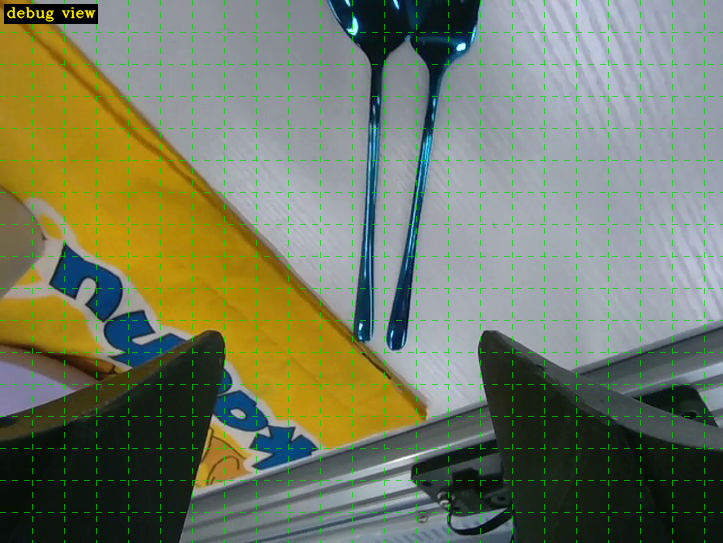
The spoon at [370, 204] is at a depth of 20.9 cm.
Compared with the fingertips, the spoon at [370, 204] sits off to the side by 0.9 cm to the right.
